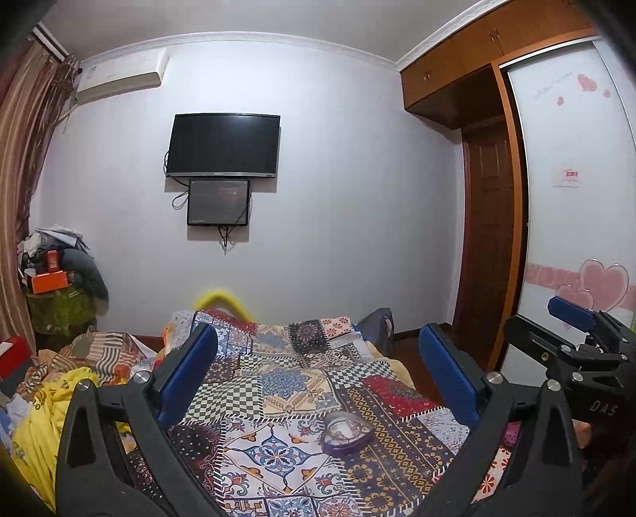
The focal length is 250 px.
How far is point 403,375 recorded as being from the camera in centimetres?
70.0

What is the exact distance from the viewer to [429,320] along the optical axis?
2.134 meters

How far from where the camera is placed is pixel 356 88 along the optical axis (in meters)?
1.634

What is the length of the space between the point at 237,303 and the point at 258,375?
1.059m

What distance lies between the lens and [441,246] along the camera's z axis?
2057 millimetres

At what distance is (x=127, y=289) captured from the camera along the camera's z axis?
1.319 meters

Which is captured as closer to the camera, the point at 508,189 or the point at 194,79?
the point at 194,79

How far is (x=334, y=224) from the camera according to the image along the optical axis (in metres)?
1.716

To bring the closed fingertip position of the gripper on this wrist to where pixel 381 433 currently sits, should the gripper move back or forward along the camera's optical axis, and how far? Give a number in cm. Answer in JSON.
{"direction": "forward", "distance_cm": 24.1}

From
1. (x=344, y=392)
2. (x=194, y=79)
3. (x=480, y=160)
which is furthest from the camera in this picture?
(x=480, y=160)

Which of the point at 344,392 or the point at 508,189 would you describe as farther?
the point at 508,189

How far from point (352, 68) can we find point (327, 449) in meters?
2.314

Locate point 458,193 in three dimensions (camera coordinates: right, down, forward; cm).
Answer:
(135.3, -61.1, 204.6)

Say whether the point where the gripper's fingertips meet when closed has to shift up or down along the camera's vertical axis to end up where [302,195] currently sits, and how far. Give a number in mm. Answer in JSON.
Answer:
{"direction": "up", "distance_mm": 445}

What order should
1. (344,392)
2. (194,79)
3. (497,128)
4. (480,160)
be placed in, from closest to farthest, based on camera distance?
(344,392) → (194,79) → (497,128) → (480,160)

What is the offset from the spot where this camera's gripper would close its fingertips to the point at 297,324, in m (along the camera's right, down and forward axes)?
(-0.096, 0.265, 0.919)

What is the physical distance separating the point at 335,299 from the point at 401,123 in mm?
1571

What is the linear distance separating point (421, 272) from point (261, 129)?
1.715 meters

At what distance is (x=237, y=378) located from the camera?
1.874 feet

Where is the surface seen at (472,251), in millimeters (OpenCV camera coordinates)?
(1400, -44, 1916)

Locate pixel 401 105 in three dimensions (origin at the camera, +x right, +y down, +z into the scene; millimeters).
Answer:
(725, -1331, 1767)

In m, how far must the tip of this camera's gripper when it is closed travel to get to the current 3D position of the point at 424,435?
0.424

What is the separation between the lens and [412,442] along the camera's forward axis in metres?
0.329

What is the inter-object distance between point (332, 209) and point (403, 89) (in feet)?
4.420

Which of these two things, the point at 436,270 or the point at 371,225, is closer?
the point at 371,225

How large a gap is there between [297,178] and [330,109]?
2.029 ft

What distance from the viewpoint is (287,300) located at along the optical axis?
1.682 meters
